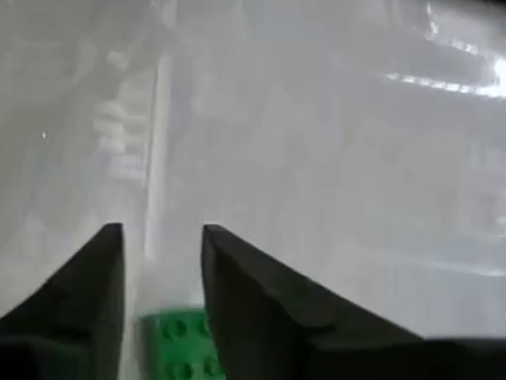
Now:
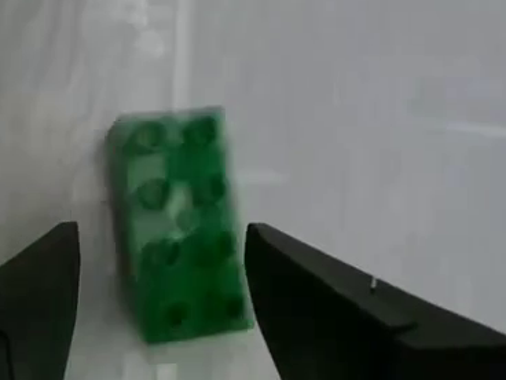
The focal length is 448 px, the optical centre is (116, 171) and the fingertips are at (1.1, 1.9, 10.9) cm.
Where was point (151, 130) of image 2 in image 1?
[176, 324]
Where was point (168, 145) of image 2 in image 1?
[188, 335]
